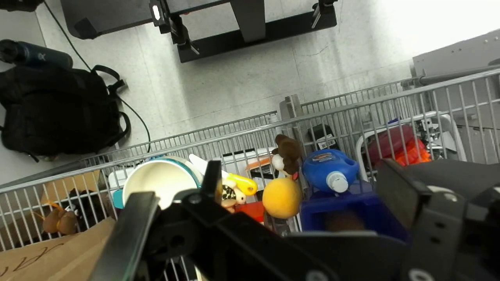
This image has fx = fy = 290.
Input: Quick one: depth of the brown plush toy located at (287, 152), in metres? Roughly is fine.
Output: about 0.45 m
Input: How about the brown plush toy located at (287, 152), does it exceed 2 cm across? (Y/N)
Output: Y
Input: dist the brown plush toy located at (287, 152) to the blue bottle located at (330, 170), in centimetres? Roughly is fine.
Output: about 8 cm
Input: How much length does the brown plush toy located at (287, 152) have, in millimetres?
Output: about 59 mm
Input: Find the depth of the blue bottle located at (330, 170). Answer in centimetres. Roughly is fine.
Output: about 39 cm
